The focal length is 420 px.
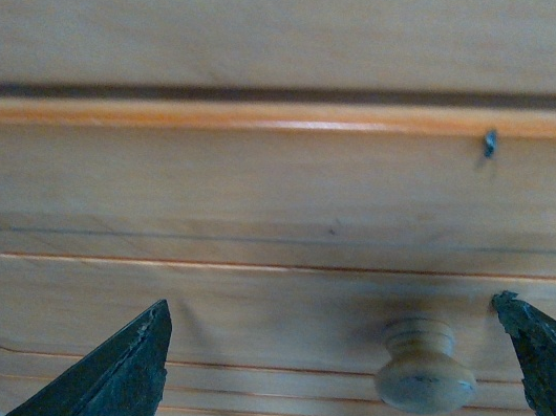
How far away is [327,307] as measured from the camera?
10.3cm

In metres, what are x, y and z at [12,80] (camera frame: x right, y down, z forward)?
(-0.040, -0.019, 0.064)

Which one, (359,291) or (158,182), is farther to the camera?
(359,291)

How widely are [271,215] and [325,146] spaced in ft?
0.062

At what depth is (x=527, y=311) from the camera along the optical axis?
86mm

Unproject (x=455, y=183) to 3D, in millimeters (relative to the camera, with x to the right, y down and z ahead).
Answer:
(29, -4, 66)

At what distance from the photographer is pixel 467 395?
0.100 m

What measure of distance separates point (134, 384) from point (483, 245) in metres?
0.074

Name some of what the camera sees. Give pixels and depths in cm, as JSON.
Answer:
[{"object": "knob", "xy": [425, 368], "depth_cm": 9.7}]

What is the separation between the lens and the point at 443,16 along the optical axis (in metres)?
0.051

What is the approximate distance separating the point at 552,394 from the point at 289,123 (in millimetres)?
75

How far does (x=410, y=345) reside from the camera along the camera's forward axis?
0.337 feet

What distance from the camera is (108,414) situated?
7.6 centimetres

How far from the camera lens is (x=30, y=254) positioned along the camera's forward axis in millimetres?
98

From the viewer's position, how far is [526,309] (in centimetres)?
8.7

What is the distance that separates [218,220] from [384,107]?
3.7cm

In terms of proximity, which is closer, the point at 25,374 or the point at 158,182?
the point at 158,182

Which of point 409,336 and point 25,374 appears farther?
point 25,374
